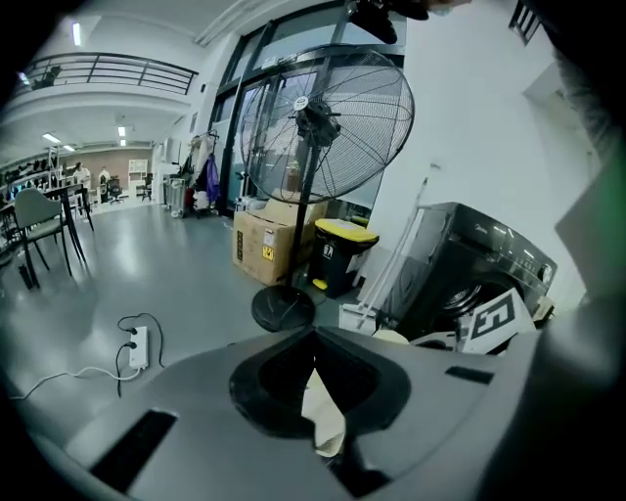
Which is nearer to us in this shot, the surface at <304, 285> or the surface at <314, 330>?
the surface at <314, 330>
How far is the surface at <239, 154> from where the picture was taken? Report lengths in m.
about 2.11 m
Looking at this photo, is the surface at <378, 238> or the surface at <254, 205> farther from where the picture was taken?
the surface at <254, 205>
